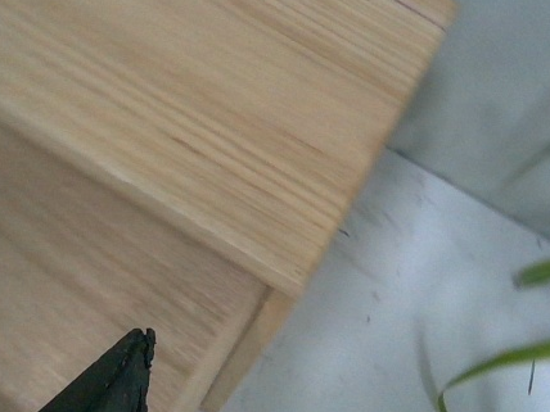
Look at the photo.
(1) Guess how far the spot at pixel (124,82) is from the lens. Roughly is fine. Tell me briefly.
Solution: The camera sees the spot at pixel (124,82) at a depth of 22cm.
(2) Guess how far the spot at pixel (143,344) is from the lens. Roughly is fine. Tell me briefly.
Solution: The camera sees the spot at pixel (143,344) at a depth of 10cm.
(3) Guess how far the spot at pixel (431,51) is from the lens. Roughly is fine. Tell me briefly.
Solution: The camera sees the spot at pixel (431,51) at a depth of 30cm.
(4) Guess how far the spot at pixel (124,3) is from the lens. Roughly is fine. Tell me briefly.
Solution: The camera sees the spot at pixel (124,3) at a depth of 25cm.
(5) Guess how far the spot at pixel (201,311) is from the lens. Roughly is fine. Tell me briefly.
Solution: The camera sees the spot at pixel (201,311) at a depth of 26cm.
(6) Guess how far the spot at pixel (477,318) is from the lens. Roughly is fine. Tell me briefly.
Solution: The camera sees the spot at pixel (477,318) at a depth of 46cm.
